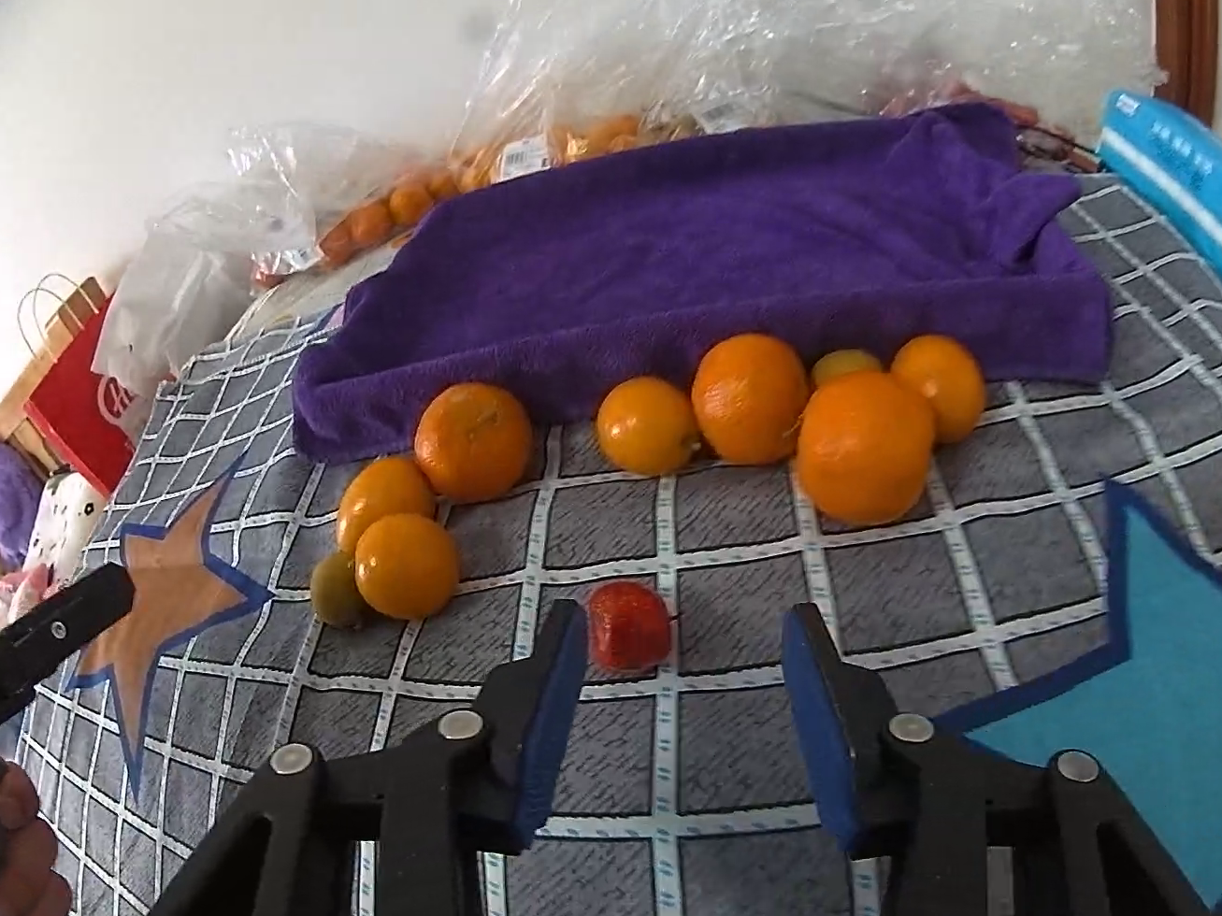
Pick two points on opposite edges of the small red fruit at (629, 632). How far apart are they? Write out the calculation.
Actual size ≈ 2.6 cm
Edges: (626, 580), (633, 676)
Size in the image = √((633 - 626)² + (676 - 580)²) = 96 px
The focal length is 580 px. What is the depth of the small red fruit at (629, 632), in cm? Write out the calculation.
Depth = focal length · actual size / size in the image = 580 · 2.6 / 96 = 15.7 cm
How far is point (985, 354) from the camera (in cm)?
18.2
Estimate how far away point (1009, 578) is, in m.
0.148
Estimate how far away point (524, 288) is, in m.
0.290
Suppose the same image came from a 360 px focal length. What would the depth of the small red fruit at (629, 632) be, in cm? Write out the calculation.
Depth = focal length · actual size / size in the image = 360 · 2.6 / 96 = 9.8 cm
